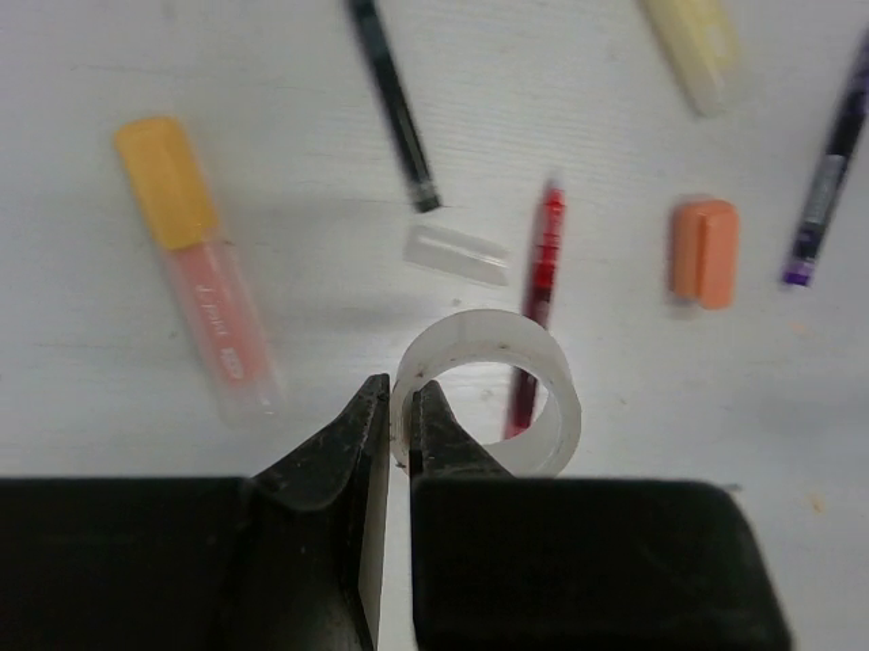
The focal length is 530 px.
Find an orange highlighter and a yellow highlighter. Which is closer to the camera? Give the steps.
Orange highlighter: at (155, 149), depth ≈ 18.0 cm
Yellow highlighter: at (695, 30), depth ≈ 20.3 cm
Comparison: 18.0 < 20.3
Answer: orange highlighter
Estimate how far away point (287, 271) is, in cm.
21.2
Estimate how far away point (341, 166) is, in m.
0.206
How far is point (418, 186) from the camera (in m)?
0.207
